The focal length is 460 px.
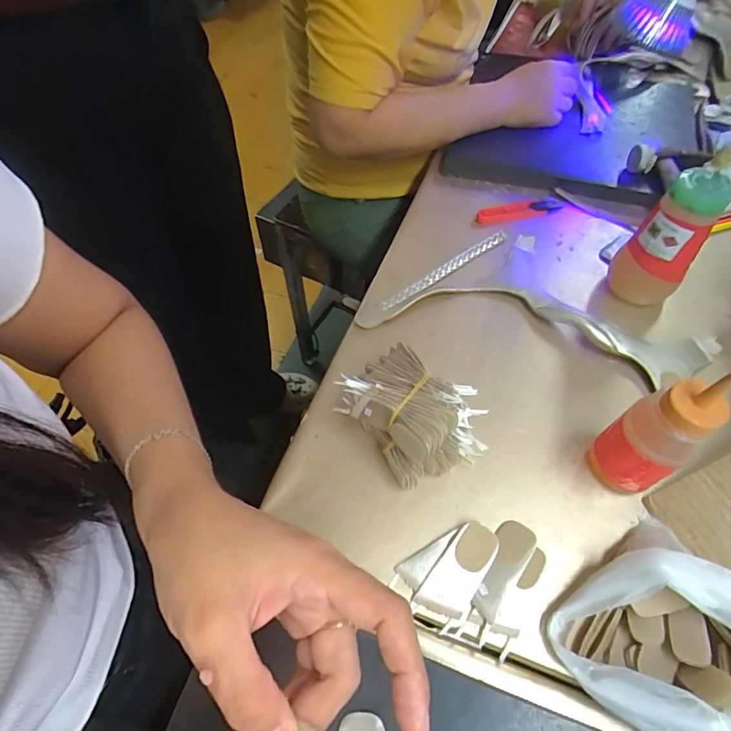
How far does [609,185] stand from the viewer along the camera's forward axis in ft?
1.797

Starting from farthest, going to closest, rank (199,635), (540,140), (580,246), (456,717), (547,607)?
(540,140)
(580,246)
(547,607)
(456,717)
(199,635)

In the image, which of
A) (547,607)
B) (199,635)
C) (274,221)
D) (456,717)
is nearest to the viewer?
(199,635)

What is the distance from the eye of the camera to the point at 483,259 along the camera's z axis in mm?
514

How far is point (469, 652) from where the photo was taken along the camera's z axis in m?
0.323

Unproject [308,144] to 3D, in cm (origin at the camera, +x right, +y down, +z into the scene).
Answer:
(-8.6, -33.1, 68.9)

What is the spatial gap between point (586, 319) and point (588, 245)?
0.130 m

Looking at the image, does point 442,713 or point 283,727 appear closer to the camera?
point 283,727

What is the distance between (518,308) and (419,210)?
0.609 ft

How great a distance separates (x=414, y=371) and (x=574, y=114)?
49.0 cm

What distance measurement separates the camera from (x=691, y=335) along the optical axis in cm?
46.0

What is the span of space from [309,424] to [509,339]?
0.714 ft

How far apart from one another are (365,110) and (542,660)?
558 millimetres

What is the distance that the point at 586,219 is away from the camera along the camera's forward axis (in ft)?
1.773

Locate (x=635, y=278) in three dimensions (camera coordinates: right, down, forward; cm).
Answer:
(26.3, -8.5, 44.8)

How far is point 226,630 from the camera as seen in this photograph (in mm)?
171

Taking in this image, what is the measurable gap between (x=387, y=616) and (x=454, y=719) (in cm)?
17.0

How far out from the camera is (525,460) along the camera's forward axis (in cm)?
38.3

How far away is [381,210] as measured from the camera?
71.2cm

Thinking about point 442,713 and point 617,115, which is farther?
point 617,115

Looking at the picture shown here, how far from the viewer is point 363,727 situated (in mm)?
275

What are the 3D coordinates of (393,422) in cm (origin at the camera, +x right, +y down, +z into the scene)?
(2.1, 4.2, 33.8)

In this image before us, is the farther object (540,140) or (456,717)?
(540,140)
